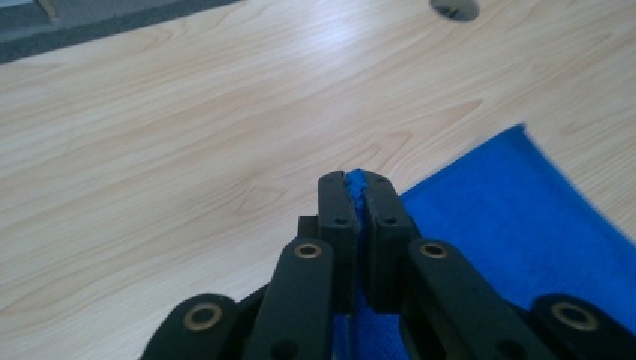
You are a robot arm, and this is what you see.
The distance between the lens and the point at (234,26) is 27.4cm.
Measured from the camera, the point at (596,80) is 27.5cm away.
The distance separating the point at (234,26) and the point at (132,330) is roughly 23.5cm.
